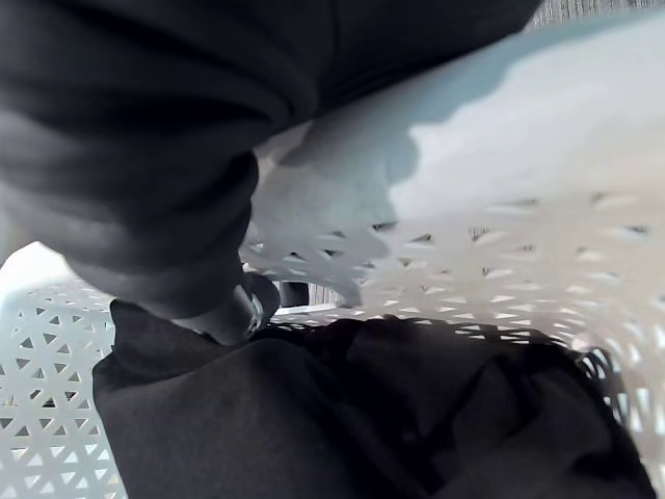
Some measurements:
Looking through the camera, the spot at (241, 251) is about 100 millimetres away.
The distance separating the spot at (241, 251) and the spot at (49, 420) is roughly 180 millimetres.
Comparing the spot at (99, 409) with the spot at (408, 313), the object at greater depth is the spot at (99, 409).
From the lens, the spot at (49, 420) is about 179 millimetres away.
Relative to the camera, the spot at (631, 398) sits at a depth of 119 millimetres.
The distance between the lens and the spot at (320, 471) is 115 millimetres.
